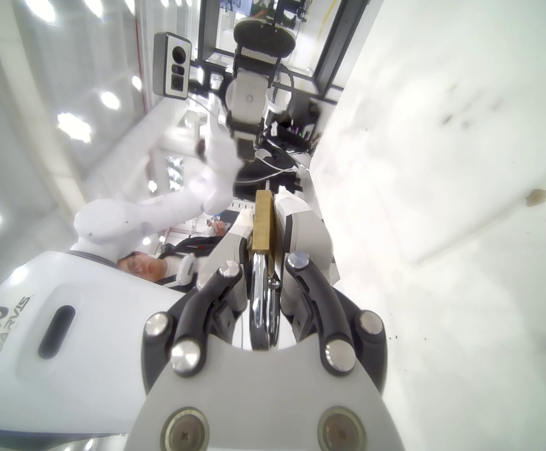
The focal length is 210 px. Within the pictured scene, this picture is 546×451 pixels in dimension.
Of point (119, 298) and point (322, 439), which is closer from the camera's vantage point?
point (322, 439)

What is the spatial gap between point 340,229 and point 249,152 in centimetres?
21.3

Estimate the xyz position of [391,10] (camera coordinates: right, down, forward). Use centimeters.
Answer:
(20.0, -34.4, 31.2)

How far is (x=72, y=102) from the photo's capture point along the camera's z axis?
314.2cm

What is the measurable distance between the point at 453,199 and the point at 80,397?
48.2 centimetres

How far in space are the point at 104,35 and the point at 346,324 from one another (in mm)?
5394

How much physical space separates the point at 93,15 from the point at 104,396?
515.7cm

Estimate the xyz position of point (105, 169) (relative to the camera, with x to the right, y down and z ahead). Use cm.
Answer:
(-334.5, -96.4, 399.8)

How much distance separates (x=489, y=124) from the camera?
159 mm

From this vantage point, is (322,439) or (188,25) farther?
(188,25)

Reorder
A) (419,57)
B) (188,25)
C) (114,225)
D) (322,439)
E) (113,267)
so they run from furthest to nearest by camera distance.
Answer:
1. (188,25)
2. (114,225)
3. (113,267)
4. (419,57)
5. (322,439)

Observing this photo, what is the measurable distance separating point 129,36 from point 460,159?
227.47 inches

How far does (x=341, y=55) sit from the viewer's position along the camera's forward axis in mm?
995

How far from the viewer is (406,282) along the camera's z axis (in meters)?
0.220

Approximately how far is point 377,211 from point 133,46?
581.4cm

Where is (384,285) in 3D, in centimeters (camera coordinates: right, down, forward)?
(14.0, 8.4, 25.0)

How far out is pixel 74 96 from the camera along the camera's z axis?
123.56 inches

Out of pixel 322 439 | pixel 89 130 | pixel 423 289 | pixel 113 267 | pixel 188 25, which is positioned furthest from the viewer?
pixel 188 25

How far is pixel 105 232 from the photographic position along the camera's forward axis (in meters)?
0.423

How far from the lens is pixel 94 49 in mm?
3169

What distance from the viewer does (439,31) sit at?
214mm

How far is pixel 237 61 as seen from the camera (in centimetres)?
21.9

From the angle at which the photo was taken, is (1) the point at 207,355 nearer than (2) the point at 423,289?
Yes
